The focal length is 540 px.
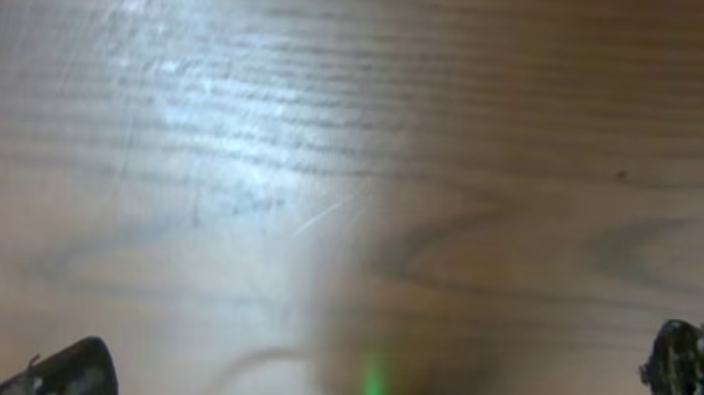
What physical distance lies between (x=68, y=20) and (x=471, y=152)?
131 millimetres

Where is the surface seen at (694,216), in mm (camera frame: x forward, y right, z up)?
(213, 141, -8)

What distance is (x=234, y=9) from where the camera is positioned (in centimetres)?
15.0

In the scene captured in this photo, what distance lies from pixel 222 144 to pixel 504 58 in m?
0.095

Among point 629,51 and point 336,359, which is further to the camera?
point 336,359

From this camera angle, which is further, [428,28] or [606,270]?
[606,270]

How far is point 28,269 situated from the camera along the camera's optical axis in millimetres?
216

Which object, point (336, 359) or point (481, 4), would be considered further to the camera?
point (336, 359)

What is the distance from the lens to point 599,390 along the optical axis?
0.304m

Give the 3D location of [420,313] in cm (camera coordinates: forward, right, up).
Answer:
(24.7, 3.2, -5.4)

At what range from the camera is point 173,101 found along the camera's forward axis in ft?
0.553

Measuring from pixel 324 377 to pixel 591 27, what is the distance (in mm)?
209

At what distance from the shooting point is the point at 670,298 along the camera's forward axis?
0.249 meters

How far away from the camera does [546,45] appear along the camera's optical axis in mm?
161

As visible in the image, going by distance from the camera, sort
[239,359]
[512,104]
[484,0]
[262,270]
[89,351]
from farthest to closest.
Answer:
[239,359]
[262,270]
[512,104]
[484,0]
[89,351]

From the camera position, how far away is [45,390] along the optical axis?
7.7cm

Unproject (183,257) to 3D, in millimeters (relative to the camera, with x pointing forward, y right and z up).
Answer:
(215, -67, -24)

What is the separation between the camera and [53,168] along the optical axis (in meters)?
0.184

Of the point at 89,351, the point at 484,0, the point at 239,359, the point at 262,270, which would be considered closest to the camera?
the point at 89,351

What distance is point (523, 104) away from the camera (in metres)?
0.175

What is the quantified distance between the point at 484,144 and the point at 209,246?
112 mm

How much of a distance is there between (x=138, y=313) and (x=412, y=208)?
0.131 meters

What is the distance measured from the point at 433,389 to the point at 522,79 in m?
0.190
